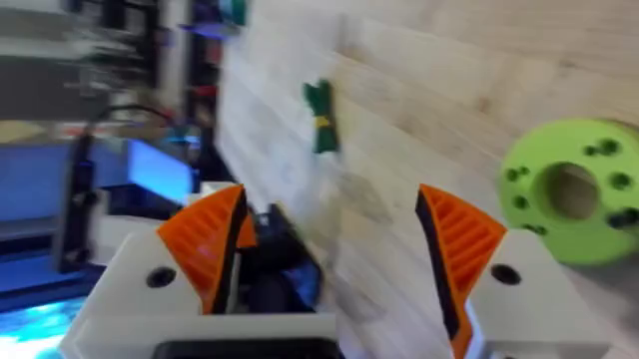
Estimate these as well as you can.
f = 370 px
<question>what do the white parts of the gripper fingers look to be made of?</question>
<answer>Hard plastic, by the look of it</answer>
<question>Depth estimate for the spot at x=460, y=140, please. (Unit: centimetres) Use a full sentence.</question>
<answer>The spot at x=460, y=140 has a depth from the camera of 30.3 cm.</answer>
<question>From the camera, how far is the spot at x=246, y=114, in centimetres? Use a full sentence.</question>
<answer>From the lens, the spot at x=246, y=114 is about 77.2 cm away.</answer>
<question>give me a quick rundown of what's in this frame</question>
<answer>Two gripper fingers with orange pads reach in from the bottom, over a pale tabletop. A small dark green bundle with a yellow band lies on it, and a lime-green ring with holes is off to the right. The left side is a blurry background with lit screens and dark equipment.</answer>
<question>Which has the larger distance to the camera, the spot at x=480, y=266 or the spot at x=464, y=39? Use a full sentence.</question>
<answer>Of the spot at x=480, y=266 and the spot at x=464, y=39, the more remote from the camera is the spot at x=464, y=39.</answer>
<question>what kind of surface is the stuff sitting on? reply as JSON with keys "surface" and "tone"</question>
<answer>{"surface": "wood-look tabletop", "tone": "light"}</answer>
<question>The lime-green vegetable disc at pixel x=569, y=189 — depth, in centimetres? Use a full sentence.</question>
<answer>In camera coordinates, the lime-green vegetable disc at pixel x=569, y=189 has a depth of 23.2 cm.</answer>
